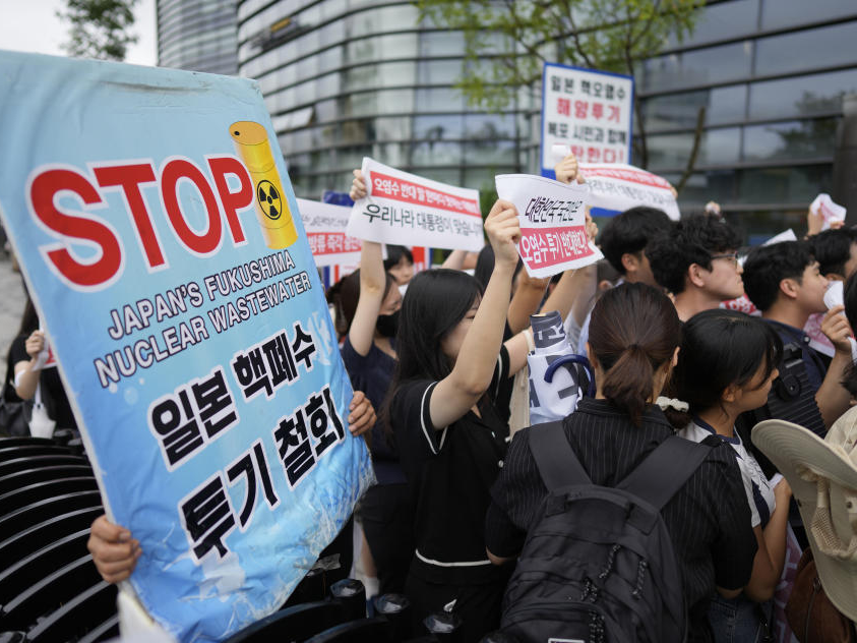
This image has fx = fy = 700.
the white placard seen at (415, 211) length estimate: 0.41 m.
